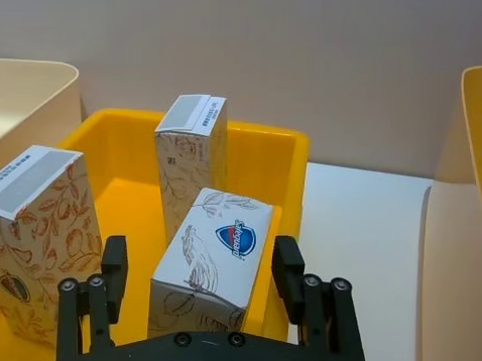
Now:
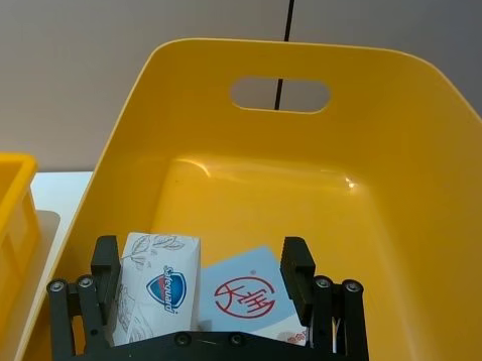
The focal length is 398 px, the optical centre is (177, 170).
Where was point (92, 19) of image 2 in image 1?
[377, 1]
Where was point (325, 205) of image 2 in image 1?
out of view
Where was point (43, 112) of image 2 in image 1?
[289, 96]
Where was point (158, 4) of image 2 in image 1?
out of view
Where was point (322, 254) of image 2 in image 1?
out of view
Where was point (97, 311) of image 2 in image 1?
on the gripper
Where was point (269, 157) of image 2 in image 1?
out of view
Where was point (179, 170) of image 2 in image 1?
hidden
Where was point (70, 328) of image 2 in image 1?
on the gripper
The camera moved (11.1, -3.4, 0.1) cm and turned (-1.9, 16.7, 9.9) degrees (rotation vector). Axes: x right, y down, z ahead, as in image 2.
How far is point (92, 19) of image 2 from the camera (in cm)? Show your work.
In image 1: (377, 1)
Lens distortion: small
With the camera's turn undone = (377, 1) rotated by (1.9, -16.7, -9.9) degrees = (220, -20)
Disparity in x = 220 − 92 = 128 px
Pixels from centre = 220 − 177 = 43 px
Depth = (focal length × move right − pixels from centre × move ahead) / disparity = (398 × 11.1 − 43 × 0.1) / 128 = (4417.8 − 4.3) / 128 = 4413.5 / 128 = 34.5 cm
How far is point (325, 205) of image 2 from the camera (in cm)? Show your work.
In image 1: out of view, so can't triangulate
Estimated depth ≈ 30.9 cm
